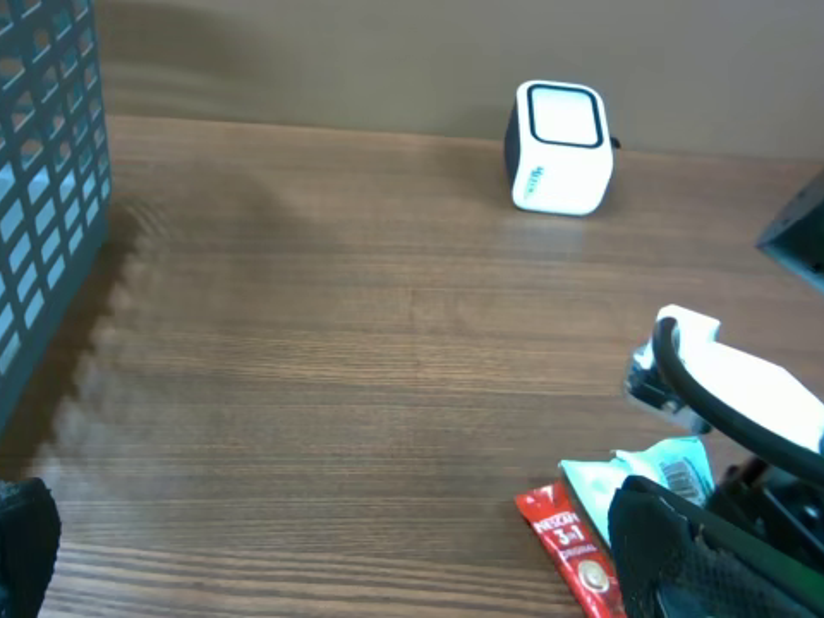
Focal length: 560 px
Only counting the approach direction, the green packet is forward of the fingertip plane by 18.9 centimetres.
To bring the tool in line with the green packet, nudge it right.
